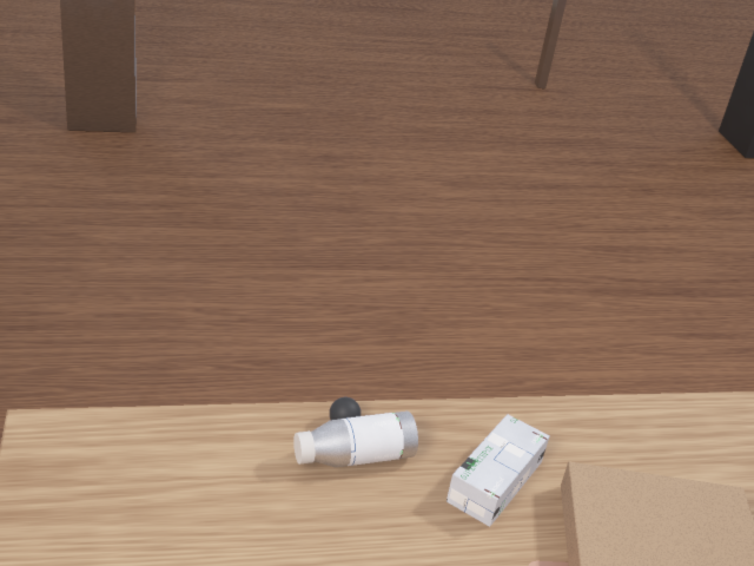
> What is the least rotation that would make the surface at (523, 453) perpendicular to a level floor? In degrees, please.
89 deg
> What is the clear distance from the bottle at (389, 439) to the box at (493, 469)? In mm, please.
49 millimetres
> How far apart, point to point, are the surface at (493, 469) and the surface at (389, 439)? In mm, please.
103 millimetres
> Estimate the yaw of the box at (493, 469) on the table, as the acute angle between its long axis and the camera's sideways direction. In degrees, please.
56 deg
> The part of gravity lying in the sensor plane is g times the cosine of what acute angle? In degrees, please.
34 deg
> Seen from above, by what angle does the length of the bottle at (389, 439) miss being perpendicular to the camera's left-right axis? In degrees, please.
68 deg
